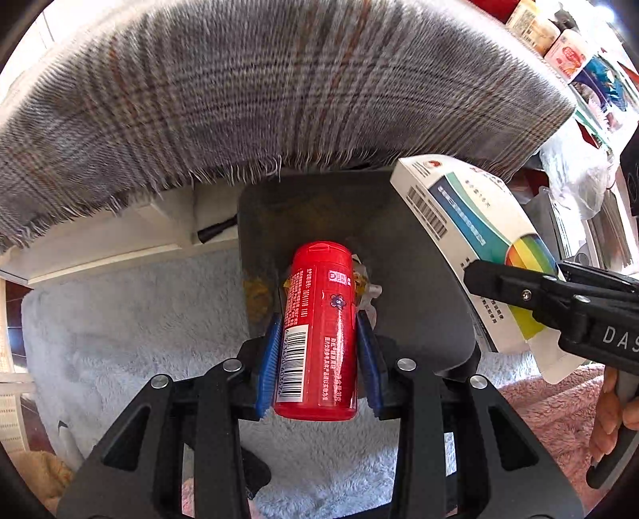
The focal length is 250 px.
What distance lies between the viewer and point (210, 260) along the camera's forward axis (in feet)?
1.285

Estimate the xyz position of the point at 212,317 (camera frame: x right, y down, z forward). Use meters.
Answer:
(-0.180, 0.099, 0.373)

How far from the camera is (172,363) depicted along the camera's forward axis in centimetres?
34.2

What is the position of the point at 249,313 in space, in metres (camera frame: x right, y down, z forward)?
(-0.052, 0.040, 0.170)

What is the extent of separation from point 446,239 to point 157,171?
203 mm

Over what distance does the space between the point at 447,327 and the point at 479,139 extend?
18.2 centimetres

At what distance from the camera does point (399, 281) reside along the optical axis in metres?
0.194

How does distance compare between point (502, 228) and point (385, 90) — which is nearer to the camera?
point (502, 228)

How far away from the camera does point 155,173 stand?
14.9cm

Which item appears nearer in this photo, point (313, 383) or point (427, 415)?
point (427, 415)

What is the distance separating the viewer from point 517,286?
3.01 inches

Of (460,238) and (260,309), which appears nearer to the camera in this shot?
(460,238)

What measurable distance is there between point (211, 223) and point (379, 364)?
35.8 cm

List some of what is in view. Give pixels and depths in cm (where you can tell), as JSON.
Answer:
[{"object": "pink rug", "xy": [559, 411]}, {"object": "grey plaid cloth", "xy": [256, 96], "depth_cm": 11.4}, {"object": "red plastic bottle", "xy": [322, 331], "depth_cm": 9.8}, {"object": "dark grey trash bin", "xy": [415, 280], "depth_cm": 19.7}]

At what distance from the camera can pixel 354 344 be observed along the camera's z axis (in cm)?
10.1

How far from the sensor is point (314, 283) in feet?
0.383

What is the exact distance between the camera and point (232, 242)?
388 millimetres

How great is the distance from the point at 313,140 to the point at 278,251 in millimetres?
88
